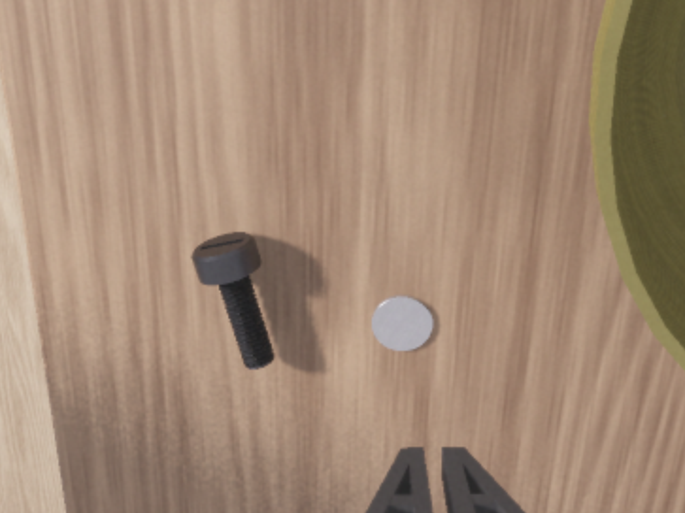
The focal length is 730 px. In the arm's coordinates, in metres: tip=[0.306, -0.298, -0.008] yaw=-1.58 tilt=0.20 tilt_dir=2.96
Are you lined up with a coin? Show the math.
Coin: pixel (402, 323)
Going straight down, the gripper lands at: (420, 266)
Gap right in the image: about -0.005 m
Gap up in the image: about -0.018 m
Image right, in the arm's axes = (cos(yaw), sin(yaw)) = (cos(-1.58), sin(-1.58)) = (-0.009, -1.000)
Image up, in the arm's axes = (-sin(yaw), cos(yaw)) = (1.000, -0.009)
Move = gap right * image right + gap up * image up = -0.005 * (-0.009, -1.000) + (-0.018) * (1.000, -0.009) = (-0.018, 0.005) m
Goal = tip + move = (0.306, -0.298) + (-0.018, 0.005) = (0.288, -0.293) m
Length of the move = sqrt((-0.018)^2 + 0.005^2) = 0.019 m
Lined up (within 0.02 m)? 0.019 < 0.02, so yes
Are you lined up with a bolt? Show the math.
Bolt: pixel (233, 274)
Going straight down, the gripper lands at: (420, 266)
Gap right in the image: about -0.053 m
Gap up in the image: about 0.007 m
Image right, in the arm's axes = (cos(yaw), sin(yaw)) = (cos(-1.58), sin(-1.58)) = (-0.009, -1.000)
Image up, in the arm's axes = (-sin(yaw), cos(yaw)) = (1.000, -0.009)
Move = gap right * image right + gap up * image up = -0.053 * (-0.009, -1.000) + 0.007 * (1.000, -0.009) = (0.007, 0.053) m
Goal = tip + move = (0.306, -0.298) + (0.007, 0.053) = (0.313, -0.245) m
Length of the move = sqrt(0.007^2 + 0.053^2) = 0.053 m
Lined up (within 0.02 m)? 0.053 >= 0.02, so no
